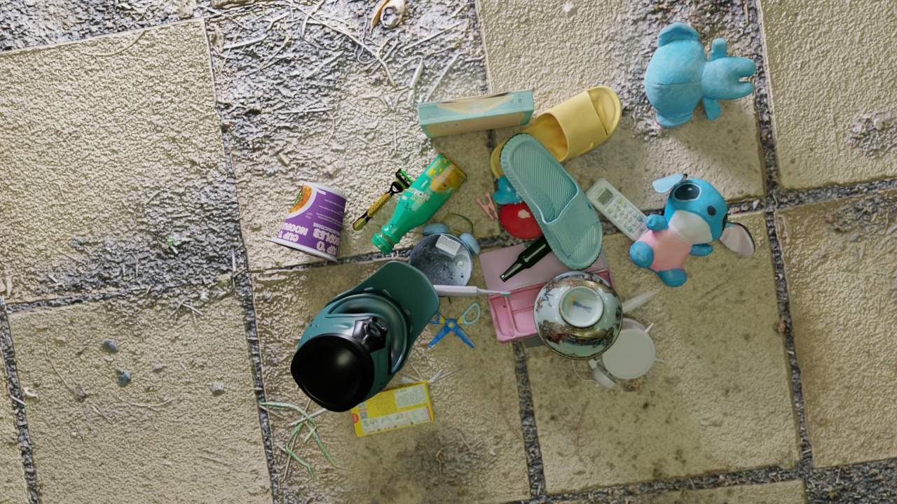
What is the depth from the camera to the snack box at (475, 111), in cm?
112.9
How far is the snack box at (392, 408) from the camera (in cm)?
122.4
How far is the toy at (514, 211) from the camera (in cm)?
116.7
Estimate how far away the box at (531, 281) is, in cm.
119.0
